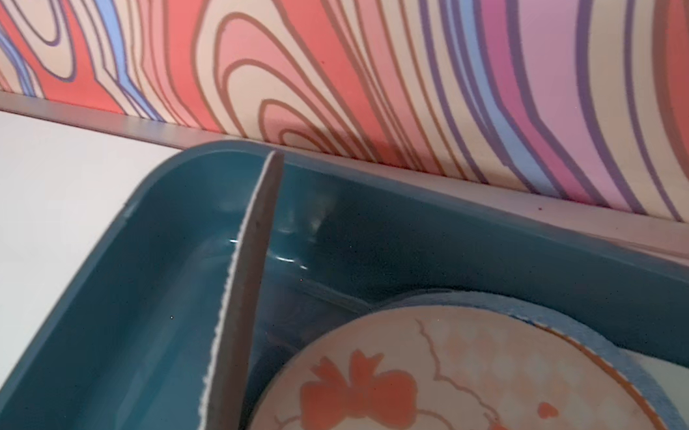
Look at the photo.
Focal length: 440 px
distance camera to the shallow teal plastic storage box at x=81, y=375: 196 mm
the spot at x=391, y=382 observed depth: 212 mm
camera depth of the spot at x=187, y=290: 259 mm
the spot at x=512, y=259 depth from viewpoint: 226 mm
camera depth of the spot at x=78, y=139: 329 mm
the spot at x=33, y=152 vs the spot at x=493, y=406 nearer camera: the spot at x=493, y=406
